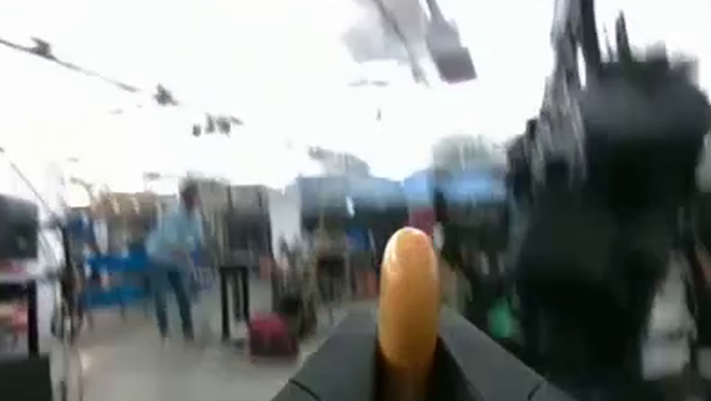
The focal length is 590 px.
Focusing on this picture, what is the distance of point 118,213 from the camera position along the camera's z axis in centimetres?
516.6

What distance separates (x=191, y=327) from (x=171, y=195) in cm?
128.5

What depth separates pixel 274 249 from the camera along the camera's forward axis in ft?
17.89

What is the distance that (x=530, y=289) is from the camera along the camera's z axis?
26.0cm

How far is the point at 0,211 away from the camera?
390.2 centimetres

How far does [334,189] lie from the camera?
534.7 centimetres

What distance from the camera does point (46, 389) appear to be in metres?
3.31

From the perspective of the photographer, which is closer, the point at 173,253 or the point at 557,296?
the point at 557,296

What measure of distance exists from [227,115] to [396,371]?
218.33 inches

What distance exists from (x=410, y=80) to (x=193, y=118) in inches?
78.63

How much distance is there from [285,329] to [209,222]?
1218 mm

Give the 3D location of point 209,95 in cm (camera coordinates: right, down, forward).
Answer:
(-132.3, -94.6, 536.6)

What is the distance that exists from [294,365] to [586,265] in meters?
5.15

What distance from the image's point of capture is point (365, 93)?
17.341ft

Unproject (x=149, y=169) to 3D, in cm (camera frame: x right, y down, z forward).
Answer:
(-184.8, -27.2, 527.1)

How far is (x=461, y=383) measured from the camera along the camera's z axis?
2.95 inches

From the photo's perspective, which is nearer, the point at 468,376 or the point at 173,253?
the point at 468,376

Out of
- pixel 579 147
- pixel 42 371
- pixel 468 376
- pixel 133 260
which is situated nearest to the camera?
pixel 468 376

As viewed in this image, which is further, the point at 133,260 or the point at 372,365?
the point at 133,260

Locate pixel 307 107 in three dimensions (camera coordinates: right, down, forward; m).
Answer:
(-0.438, -0.831, 5.384)

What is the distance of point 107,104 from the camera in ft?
16.79

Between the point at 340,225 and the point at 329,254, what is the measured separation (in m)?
0.29

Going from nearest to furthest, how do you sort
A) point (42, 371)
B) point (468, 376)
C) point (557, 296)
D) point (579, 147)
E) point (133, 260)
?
point (468, 376) < point (557, 296) < point (579, 147) < point (42, 371) < point (133, 260)
